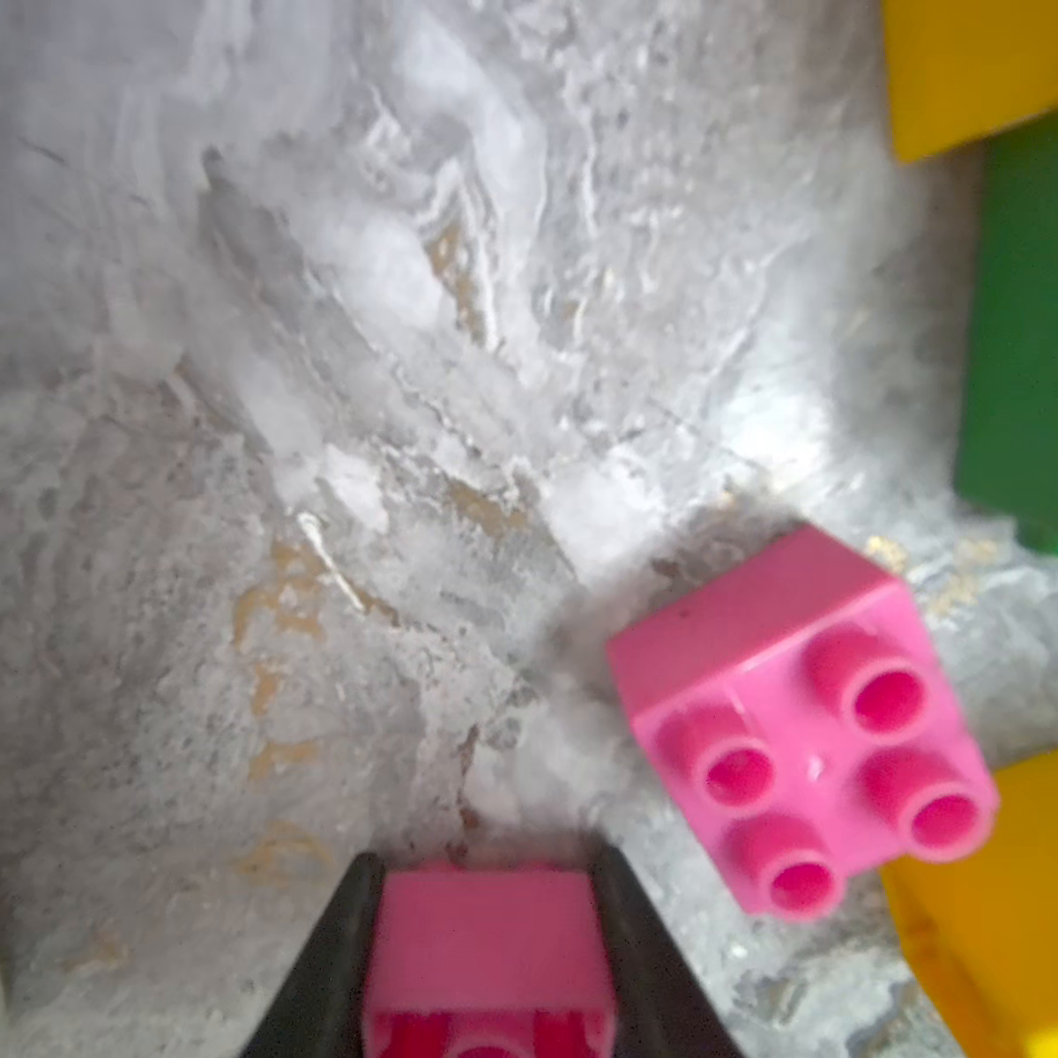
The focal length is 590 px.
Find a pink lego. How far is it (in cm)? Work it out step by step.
Position in the image: (787, 699)
Edges: (667, 787), (938, 667)
Apparent span = √((938 - 667)² + (787 - 667)²) = 296 px
Real span ≈ 3.1 cm
Distance = focal length · real span / apparent span = 590 · 3.1 / 296 = 6.2 cm
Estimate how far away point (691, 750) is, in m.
0.064
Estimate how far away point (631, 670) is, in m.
0.074
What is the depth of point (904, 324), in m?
0.070
